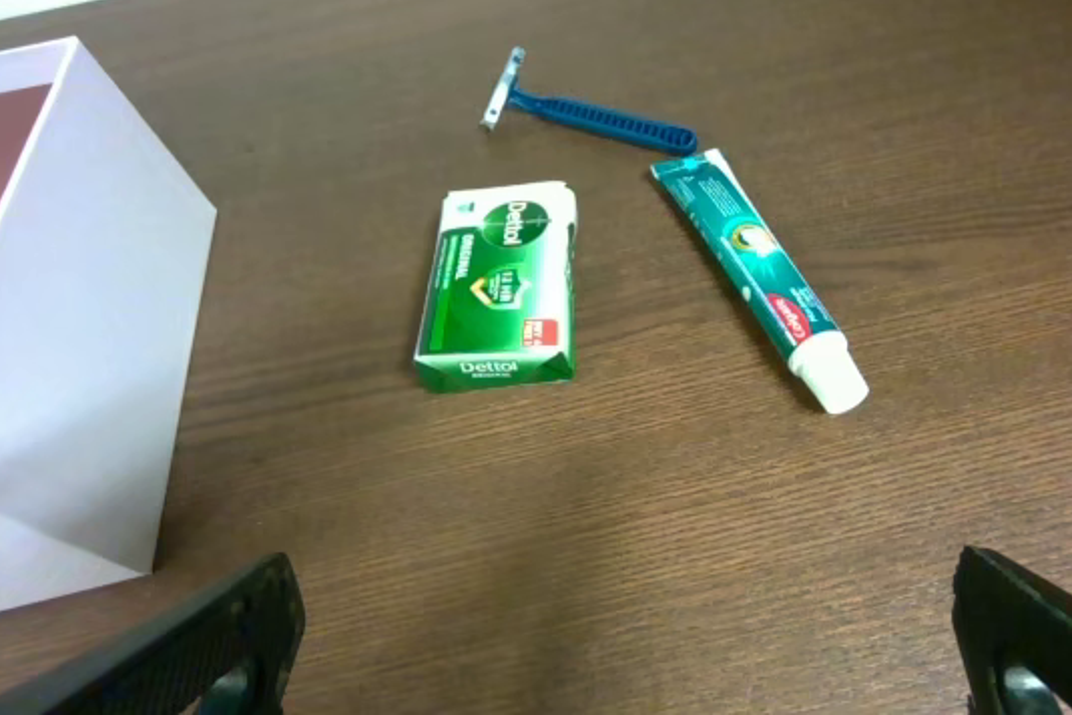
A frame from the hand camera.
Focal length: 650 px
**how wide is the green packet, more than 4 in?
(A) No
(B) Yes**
(A) No

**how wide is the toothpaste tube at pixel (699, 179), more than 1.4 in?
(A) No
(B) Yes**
(A) No

